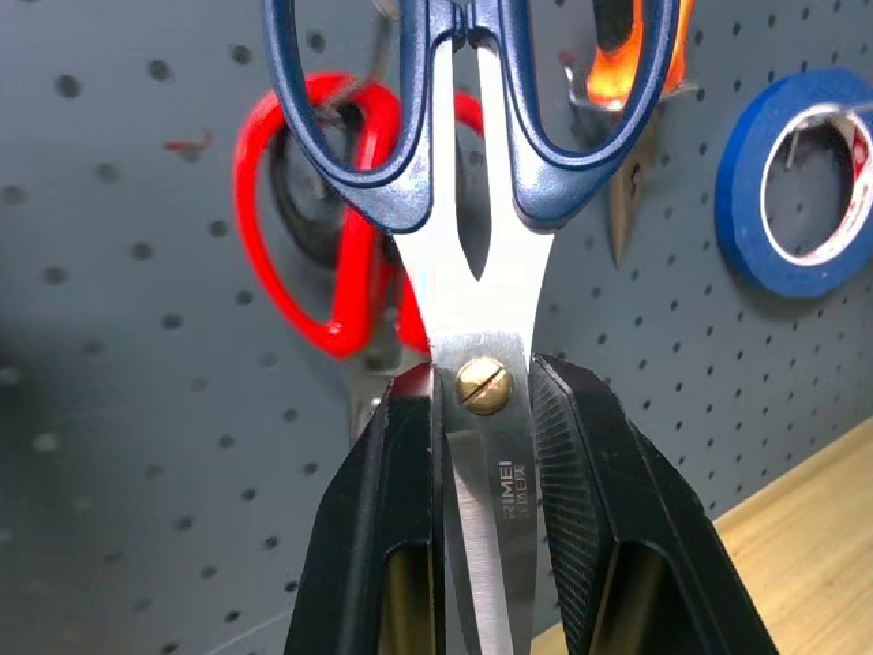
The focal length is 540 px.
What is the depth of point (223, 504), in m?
0.213
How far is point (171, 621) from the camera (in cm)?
21.8
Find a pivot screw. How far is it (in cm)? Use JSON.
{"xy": [483, 385], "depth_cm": 9.6}
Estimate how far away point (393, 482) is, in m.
0.069
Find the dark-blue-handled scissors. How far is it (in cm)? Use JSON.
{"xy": [478, 319], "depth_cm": 9.4}
